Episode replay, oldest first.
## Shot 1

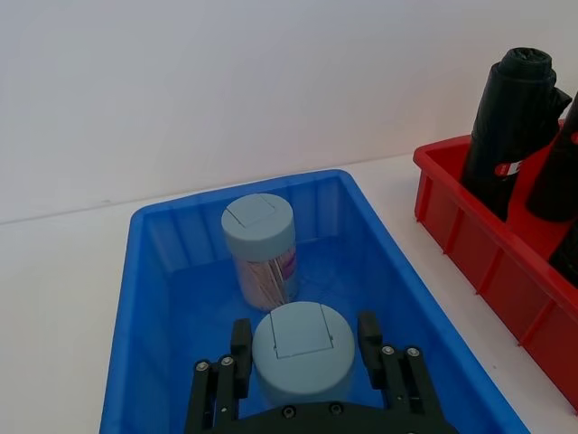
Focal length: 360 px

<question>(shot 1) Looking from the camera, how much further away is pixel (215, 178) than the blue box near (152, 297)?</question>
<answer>17 cm.</answer>
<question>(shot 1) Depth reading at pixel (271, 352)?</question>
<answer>16 cm.</answer>
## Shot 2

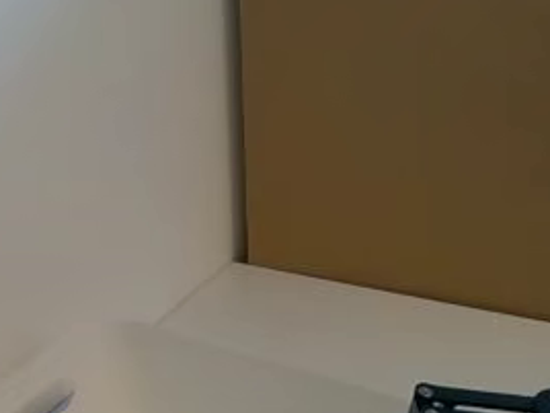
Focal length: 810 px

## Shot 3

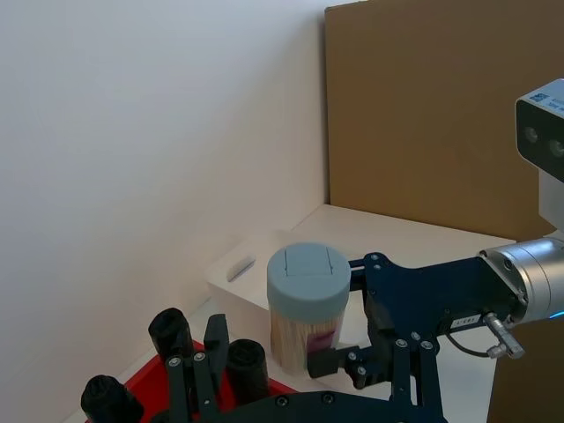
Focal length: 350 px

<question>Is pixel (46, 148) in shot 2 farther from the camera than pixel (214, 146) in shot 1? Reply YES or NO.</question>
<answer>YES.</answer>
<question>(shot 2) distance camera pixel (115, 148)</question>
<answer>79 cm.</answer>
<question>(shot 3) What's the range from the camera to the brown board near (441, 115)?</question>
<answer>77 cm.</answer>
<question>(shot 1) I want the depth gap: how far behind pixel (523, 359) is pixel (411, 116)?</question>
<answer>17 cm.</answer>
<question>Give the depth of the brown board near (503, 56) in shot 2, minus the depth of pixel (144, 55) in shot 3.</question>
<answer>34 cm.</answer>
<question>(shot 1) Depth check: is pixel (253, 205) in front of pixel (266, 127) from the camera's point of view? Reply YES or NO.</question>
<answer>YES.</answer>
